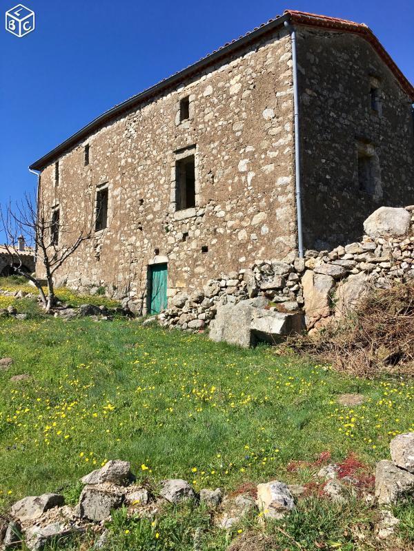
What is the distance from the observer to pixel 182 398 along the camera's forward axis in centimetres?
536

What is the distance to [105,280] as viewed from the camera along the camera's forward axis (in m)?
15.0

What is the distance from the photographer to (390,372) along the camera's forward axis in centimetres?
620

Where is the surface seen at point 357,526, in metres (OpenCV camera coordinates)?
(0.98, 1.64, 2.83)

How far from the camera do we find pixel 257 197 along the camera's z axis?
1014 centimetres

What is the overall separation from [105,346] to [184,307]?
356 centimetres

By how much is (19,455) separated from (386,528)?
3.31 metres

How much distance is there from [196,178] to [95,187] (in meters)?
5.82

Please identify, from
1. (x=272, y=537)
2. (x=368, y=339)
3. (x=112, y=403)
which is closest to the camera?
(x=272, y=537)

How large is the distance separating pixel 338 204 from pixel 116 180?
25.9ft

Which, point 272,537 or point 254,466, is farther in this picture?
point 254,466

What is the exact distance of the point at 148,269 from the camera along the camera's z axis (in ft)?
43.5

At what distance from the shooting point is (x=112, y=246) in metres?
14.8

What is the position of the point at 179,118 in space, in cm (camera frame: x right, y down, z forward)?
(-81, -456, 1259)

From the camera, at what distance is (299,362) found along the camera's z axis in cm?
703

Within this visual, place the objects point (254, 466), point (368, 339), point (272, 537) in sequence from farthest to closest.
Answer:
point (368, 339) → point (254, 466) → point (272, 537)

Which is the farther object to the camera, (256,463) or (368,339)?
(368,339)

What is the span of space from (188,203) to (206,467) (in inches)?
450

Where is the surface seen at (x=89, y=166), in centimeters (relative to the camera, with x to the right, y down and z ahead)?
(-449, -418, 1664)

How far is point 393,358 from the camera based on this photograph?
6.65 meters

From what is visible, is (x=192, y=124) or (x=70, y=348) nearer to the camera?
(x=70, y=348)

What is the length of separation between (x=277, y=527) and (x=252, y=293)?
6845 millimetres

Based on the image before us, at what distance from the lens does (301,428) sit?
4.46 m
